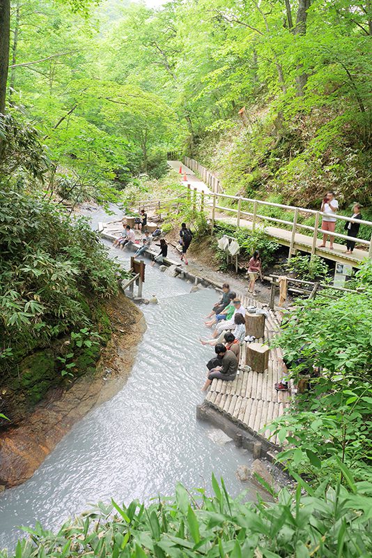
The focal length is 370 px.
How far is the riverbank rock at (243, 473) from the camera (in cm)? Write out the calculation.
Edge pixels: (243, 465), (243, 481)
Actual span ≈ 22.8 cm
Span in pixels = 481 − 465 = 16 px
Distance from the camera = focal length × actual span ÷ span in pixels = 370 × 22.8 ÷ 16 = 527.2 cm
